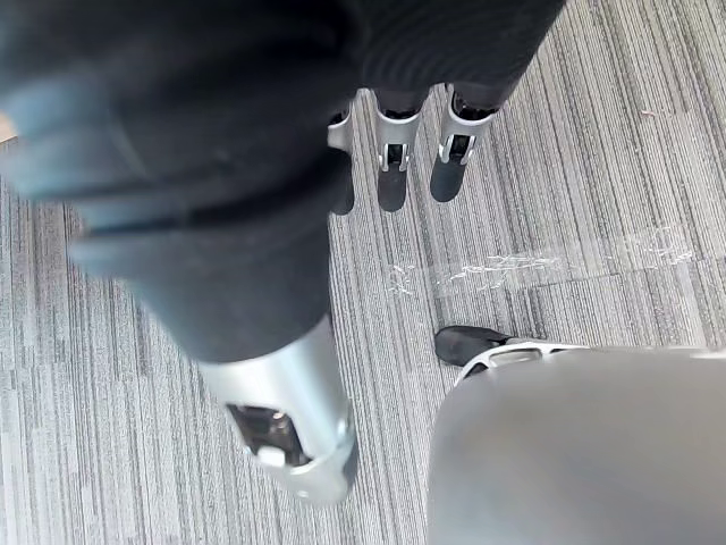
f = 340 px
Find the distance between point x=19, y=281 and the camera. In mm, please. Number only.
854
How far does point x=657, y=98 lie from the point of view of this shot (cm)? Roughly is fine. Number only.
53
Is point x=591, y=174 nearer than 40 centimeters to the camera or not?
No
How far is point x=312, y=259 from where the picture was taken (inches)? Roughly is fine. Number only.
2
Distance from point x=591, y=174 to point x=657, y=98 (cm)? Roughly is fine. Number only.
15
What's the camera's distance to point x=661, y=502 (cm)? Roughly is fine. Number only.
12
